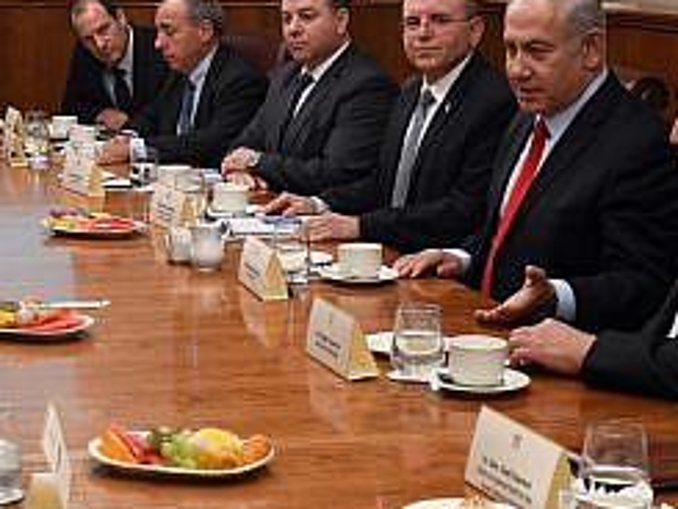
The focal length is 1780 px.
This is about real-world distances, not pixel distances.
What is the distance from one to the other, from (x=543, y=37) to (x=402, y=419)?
171 centimetres

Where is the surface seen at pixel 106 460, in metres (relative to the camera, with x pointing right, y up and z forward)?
(-0.31, -0.28, 2.39)

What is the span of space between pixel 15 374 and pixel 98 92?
5.27 meters

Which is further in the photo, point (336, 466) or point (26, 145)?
point (26, 145)

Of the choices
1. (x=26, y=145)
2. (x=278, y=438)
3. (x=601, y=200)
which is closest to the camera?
(x=278, y=438)

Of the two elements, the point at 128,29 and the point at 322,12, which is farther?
the point at 128,29

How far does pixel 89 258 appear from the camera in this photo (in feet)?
13.7

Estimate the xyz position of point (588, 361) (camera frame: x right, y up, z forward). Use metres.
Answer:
(0.41, -0.18, 2.99)

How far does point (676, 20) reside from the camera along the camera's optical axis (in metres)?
6.74

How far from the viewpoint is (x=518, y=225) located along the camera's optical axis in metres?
4.20

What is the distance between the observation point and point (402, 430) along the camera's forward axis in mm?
2647

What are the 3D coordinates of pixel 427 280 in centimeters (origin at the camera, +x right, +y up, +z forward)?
(20, -6, 404)

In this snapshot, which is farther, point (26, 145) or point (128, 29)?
point (128, 29)

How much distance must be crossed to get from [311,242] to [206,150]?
254 centimetres

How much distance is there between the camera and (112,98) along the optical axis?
8142mm

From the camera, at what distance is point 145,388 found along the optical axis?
288 centimetres

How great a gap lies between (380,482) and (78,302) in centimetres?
136

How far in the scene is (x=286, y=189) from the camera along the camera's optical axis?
611 cm

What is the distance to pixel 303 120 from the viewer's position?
250 inches

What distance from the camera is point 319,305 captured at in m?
3.12

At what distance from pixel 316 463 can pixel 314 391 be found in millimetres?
426

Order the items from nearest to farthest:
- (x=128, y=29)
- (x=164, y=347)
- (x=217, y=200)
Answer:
(x=164, y=347), (x=217, y=200), (x=128, y=29)

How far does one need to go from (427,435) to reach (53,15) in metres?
6.56
